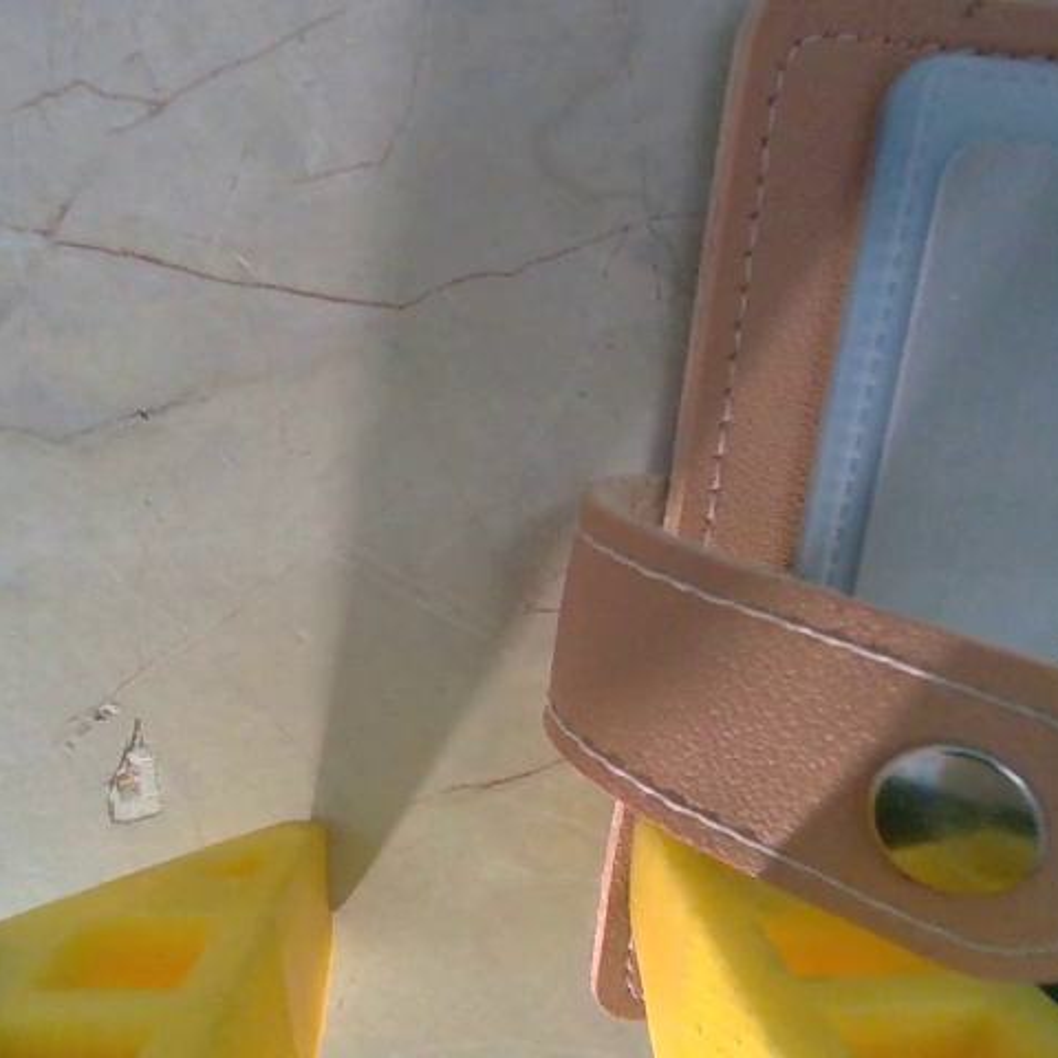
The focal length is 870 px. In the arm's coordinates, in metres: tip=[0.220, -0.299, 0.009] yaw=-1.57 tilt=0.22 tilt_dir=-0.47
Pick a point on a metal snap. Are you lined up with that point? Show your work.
Metal snap: pixel (957, 823)
Going straight down, the gripper lands at: (481, 858)
Gap right in the picture ~ 0.026 m
Gap up in the picture ~ 0.026 m
Picture right, in the arm's axes = (cos(yaw), sin(yaw)) = (cos(-1.57), sin(-1.57)) = (0.001, -1.000)
Picture up, in the arm's axes = (-sin(yaw), cos(yaw)) = (1.000, 0.001)
Move = gap right * picture right + gap up * picture up = 0.026 * (0.001, -1.000) + 0.026 * (1.000, 0.001) = (0.026, -0.026) m
Goal = tip + move = (0.220, -0.299) + (0.026, -0.026) = (0.246, -0.325) m
Distance to move = sqrt(0.026**2 + (-0.026)**2) = 0.037 m
Lined up (within 0.02 m)? 0.037 >= 0.02, so no
